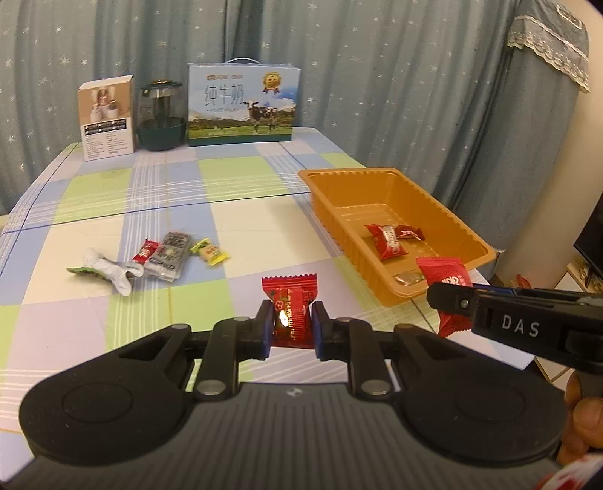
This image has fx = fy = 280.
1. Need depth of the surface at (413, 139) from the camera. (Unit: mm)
1138 mm
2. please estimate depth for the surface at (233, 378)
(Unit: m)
0.064 m
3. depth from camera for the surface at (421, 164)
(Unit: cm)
118.8 cm
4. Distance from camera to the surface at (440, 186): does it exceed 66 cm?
Yes
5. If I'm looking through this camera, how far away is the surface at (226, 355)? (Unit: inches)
3.0 in
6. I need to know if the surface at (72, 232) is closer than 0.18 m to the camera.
No
